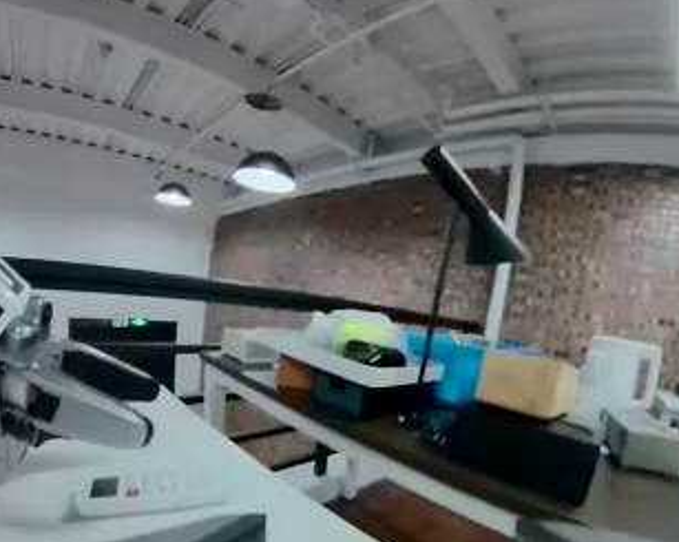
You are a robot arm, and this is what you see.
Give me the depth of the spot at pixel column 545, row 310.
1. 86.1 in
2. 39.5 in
1
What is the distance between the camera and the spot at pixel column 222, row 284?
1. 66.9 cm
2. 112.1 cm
2
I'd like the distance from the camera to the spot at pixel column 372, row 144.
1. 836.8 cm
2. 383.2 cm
2
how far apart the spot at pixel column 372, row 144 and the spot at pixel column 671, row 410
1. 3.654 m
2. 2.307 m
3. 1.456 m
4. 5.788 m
1
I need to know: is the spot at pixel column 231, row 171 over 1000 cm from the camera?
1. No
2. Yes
1
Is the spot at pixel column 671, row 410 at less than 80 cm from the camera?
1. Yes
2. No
2
